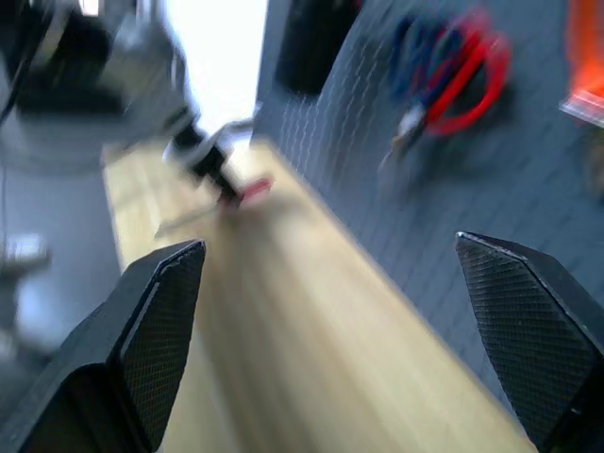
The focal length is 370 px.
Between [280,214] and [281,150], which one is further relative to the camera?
[281,150]

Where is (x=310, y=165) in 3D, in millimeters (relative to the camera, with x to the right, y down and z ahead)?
(23, -95, 594)

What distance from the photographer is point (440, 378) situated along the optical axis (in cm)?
36.2

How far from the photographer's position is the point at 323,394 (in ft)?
1.081

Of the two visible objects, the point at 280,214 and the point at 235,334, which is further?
the point at 280,214

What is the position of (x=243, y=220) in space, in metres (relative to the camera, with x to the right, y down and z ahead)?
(-0.073, -0.007, 0.511)

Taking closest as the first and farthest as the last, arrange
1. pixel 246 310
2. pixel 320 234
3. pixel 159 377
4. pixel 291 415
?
pixel 159 377, pixel 291 415, pixel 246 310, pixel 320 234

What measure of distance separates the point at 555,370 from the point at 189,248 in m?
0.080

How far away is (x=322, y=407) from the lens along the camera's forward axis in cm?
31.9

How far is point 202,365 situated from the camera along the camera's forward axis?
13.08 inches

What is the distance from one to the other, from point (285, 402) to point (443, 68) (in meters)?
0.307

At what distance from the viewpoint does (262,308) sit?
15.63 inches

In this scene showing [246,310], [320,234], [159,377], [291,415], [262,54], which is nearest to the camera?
[159,377]

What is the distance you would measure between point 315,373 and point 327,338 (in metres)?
0.043

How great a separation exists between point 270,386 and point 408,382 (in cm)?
13.3

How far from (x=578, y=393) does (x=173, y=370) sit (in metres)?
0.073

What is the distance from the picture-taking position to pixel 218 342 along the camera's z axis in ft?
1.162

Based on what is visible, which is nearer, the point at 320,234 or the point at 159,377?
the point at 159,377

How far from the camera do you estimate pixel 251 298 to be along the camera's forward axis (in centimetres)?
40.6

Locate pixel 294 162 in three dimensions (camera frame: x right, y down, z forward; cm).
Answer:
(-0.3, -10.7, 63.5)

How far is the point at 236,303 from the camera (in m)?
0.397

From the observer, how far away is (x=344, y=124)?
492 mm

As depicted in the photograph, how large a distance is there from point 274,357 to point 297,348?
0.084 feet
